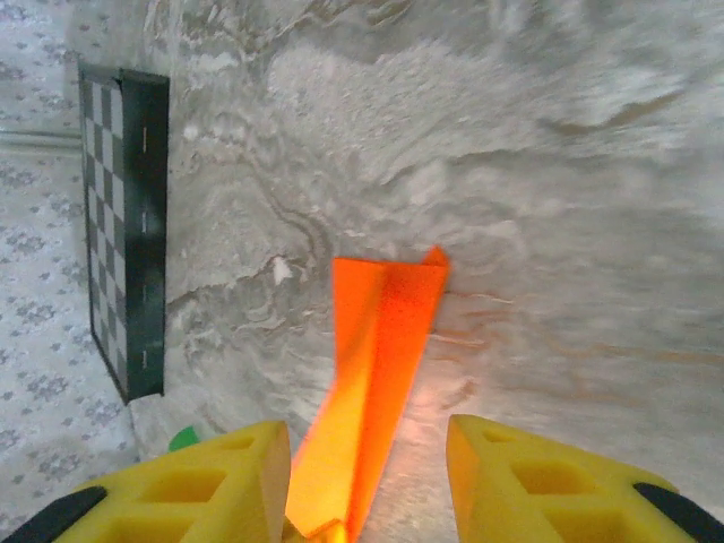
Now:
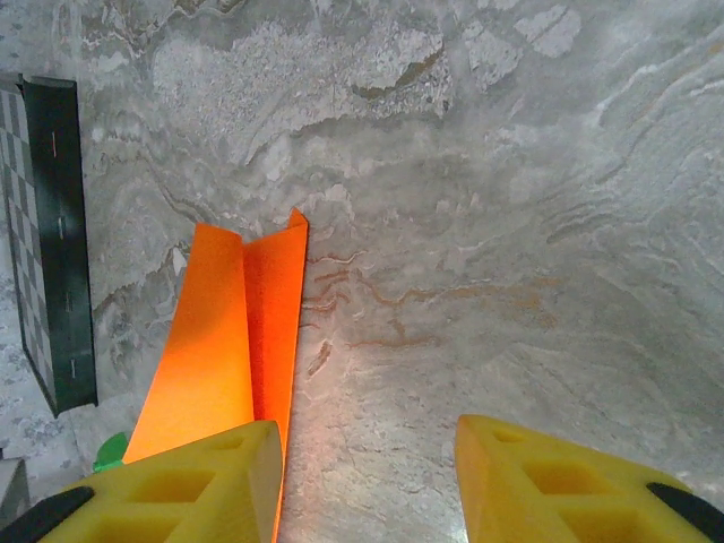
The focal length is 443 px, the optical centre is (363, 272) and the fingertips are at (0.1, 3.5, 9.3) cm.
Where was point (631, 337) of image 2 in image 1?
out of view
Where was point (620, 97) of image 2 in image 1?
out of view
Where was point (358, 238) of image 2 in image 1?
[529, 279]
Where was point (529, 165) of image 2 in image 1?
out of view
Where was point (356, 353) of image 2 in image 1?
[512, 397]
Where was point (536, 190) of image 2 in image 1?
out of view
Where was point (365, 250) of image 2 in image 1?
[539, 294]
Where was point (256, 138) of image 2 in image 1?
[399, 159]
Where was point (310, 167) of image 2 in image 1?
[471, 198]
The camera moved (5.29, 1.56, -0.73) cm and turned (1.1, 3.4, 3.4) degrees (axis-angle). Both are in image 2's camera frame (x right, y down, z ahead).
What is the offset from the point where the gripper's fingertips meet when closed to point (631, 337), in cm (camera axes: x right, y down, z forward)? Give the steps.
Match in image 1: out of view, so can't triangulate
Depth by eye ≈ 10.7 cm
Right of the camera = (x − centre x) × depth ÷ focal length = (631 − 363) × 10.7 ÷ 443 = 6.5 cm
Down from the camera = (y − centre y) × depth ÷ focal length = (337 − 272) × 10.7 ÷ 443 = 1.6 cm
Offset = (right, down, depth) − fingertips = (6.5, 1.6, 10.7) − (0.1, 3.5, 9.3) = (6.4, -1.9, 1.4) cm
Between the fingers? no
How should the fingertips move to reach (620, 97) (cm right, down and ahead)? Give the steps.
Match in image 1: out of view, so can't triangulate
Depth by eye ≈ 10.2 cm
Right of the camera = (x − centre x) × depth ÷ focal length = (620 − 363) × 10.2 ÷ 443 = 5.9 cm
Down from the camera = (y − centre y) × depth ÷ focal length = (97 − 272) × 10.2 ÷ 443 = -4.0 cm
Offset = (right, down, depth) − fingertips = (5.9, -4.0, 10.2) − (0.1, 3.5, 9.3) = (5.8, -7.5, 0.9) cm
Between the fingers? no
